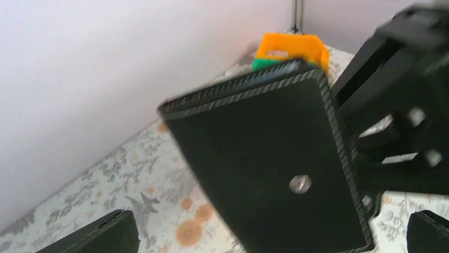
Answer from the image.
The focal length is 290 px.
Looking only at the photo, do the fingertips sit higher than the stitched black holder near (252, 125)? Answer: no
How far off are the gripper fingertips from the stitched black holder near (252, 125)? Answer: about 0.04 meters
